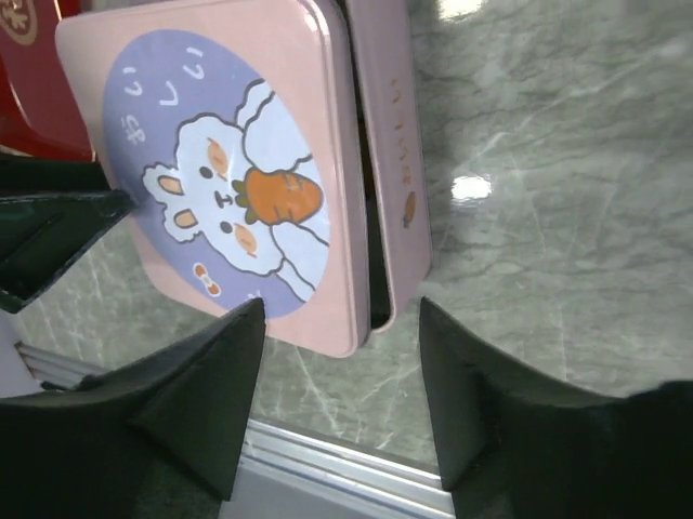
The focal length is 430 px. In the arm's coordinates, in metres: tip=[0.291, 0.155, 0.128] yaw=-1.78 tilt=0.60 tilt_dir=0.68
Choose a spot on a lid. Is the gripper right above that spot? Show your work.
Lid: pixel (224, 132)
Going straight down, the gripper lands at: (445, 198)
Gap right in the image ≈ -0.091 m
Gap up in the image ≈ 0.042 m
Image right, in the arm's axes = (cos(yaw), sin(yaw)) = (cos(-1.78), sin(-1.78)) = (-0.208, -0.978)
Image up, in the arm's axes = (-sin(yaw), cos(yaw)) = (0.978, -0.208)
Move = gap right · image right + gap up · image up = -0.091 · (-0.208, -0.978) + 0.042 · (0.978, -0.208) = (0.060, 0.080) m
Goal = tip + move = (0.291, 0.155) + (0.060, 0.080) = (0.351, 0.235) m
Distance to move = √(0.060² + 0.080²) = 0.100 m
Lined up (within 0.02 m)? 0.100 ≥ 0.02, so no
